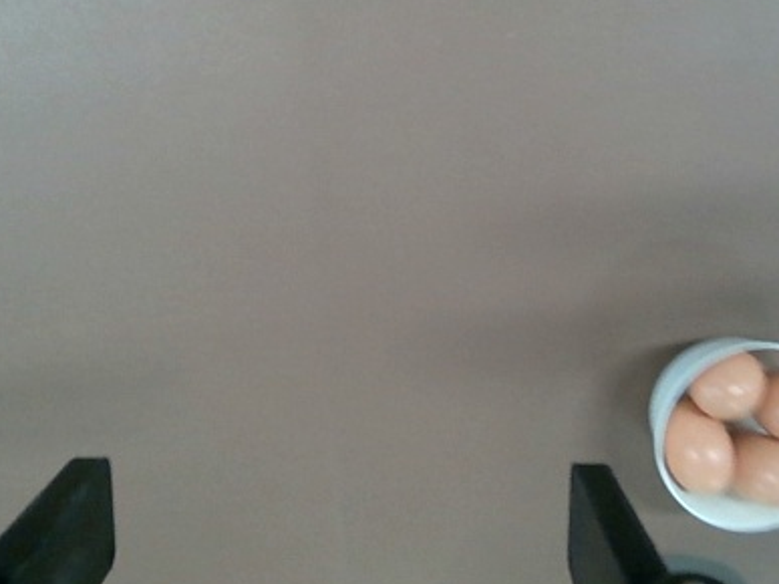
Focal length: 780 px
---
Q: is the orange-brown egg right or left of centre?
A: right
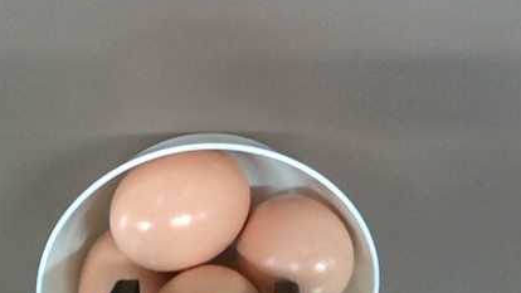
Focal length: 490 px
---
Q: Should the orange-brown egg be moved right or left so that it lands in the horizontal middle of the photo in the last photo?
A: right
